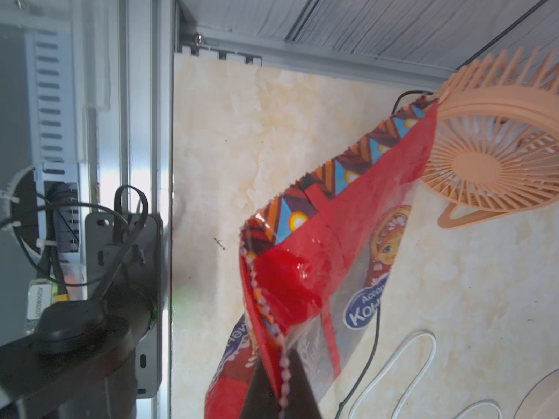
[request] What's the distance to the point at (73, 236) from the camera position in centimeters? A rough figure will do.
[reply] 22
[request] Does the photo show an orange fan? True or false?
[reply] True
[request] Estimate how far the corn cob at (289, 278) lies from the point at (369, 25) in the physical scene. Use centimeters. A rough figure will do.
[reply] No corn cob visible
